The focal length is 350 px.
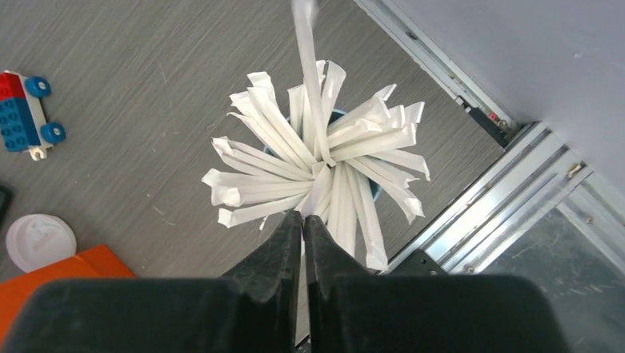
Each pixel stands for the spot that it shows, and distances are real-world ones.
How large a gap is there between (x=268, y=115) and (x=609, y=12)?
248 millimetres

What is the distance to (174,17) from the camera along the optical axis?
1.476 ft

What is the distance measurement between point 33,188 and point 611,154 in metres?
0.730

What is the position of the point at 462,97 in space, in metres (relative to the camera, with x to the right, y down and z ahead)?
(0.194, -0.103, 0.450)

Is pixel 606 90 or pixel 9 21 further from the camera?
pixel 9 21

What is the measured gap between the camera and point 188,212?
1.541ft

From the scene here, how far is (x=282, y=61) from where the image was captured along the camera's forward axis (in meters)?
0.444

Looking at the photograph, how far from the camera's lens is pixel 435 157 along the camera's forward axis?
0.441 metres

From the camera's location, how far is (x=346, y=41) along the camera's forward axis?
436 millimetres

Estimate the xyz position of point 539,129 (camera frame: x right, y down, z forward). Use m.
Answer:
(0.282, -0.058, 0.429)

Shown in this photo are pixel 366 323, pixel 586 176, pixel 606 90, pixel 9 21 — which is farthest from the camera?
pixel 9 21

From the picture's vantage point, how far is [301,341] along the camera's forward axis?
0.471 metres

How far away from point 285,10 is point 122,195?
33.2cm

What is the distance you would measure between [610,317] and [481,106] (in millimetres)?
313

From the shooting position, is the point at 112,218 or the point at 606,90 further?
the point at 112,218

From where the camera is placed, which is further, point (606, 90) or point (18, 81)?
point (18, 81)

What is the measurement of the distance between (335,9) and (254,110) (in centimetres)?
26.9

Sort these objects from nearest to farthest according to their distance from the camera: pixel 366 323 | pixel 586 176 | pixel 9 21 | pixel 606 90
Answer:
pixel 366 323, pixel 606 90, pixel 586 176, pixel 9 21

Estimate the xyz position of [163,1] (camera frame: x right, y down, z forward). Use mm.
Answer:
(-195, -229, 449)

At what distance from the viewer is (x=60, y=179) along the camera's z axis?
479 mm

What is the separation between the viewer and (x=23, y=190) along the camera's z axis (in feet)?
1.588

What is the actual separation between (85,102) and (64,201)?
0.471 ft

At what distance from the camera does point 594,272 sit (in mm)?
433
